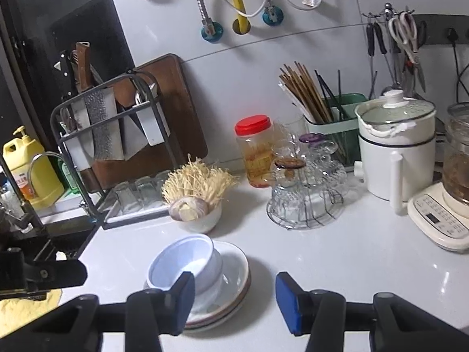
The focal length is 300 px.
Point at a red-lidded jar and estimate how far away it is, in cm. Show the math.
Location: (255, 134)
Opposite edges: (251, 116), (265, 186)
Apparent span = √((265 - 251)² + (186 - 116)²) = 71 px
Actual span ≈ 18.3 cm
Distance = focal length × actual span / apparent span = 300 × 18.3 / 71 = 77.3 cm
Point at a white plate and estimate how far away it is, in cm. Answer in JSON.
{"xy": [234, 286], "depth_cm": 45.3}
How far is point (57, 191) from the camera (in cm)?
104.7
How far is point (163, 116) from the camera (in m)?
0.683
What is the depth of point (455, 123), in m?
0.375
